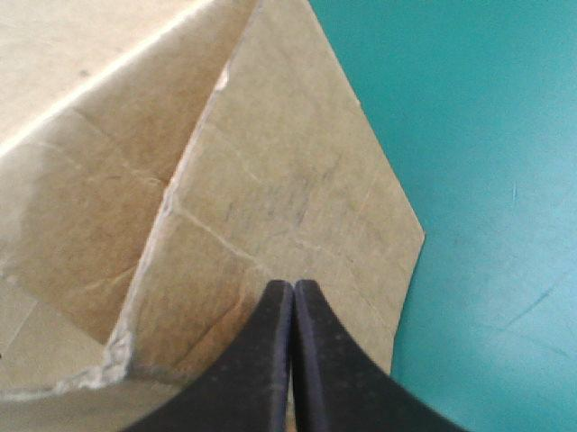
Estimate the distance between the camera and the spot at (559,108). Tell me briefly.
About 23.4cm from the camera.
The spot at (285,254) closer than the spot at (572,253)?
Yes
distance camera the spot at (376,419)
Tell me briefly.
It's about 6.2cm away.
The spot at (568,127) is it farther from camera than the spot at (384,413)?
Yes
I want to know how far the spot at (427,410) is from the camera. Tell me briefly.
Maybe 6.5cm.
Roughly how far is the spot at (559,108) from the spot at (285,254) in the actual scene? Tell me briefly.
I get 18.4cm.
